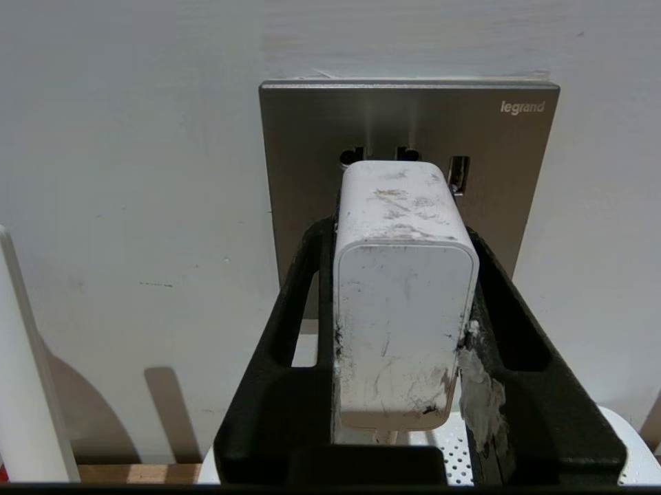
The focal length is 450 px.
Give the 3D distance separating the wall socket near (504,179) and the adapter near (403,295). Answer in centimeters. around 7.6cm
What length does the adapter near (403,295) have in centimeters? around 7.0cm
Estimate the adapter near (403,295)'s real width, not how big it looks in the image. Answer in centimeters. around 3.0cm
